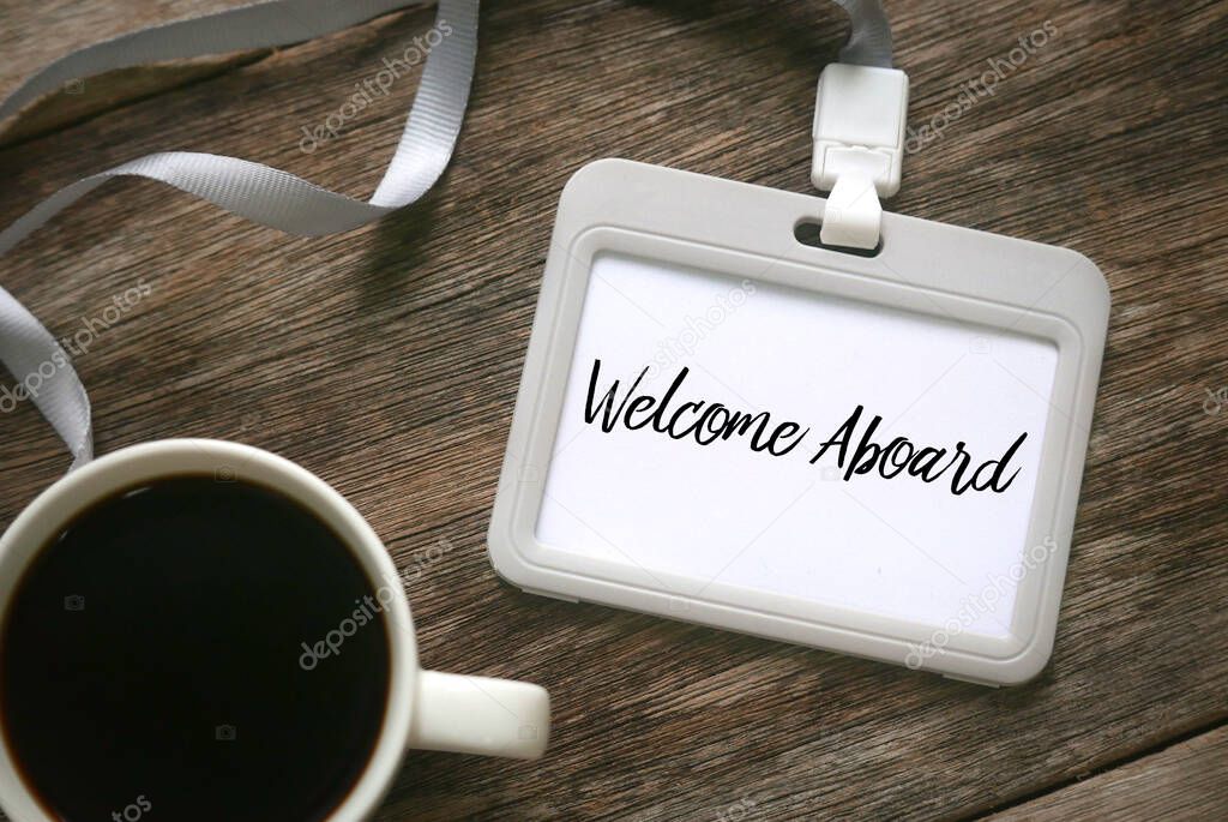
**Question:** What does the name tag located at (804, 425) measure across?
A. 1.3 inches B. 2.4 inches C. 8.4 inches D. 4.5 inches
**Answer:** D

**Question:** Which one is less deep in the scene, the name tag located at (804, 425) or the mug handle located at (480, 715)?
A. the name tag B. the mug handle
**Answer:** B

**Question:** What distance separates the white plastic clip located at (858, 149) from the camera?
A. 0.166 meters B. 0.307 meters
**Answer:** B

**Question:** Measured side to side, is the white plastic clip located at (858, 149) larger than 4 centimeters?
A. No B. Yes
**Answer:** A

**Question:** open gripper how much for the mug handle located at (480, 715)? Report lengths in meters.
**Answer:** 0.013 meters

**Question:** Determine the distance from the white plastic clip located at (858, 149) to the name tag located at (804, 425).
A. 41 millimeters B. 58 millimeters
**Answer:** B

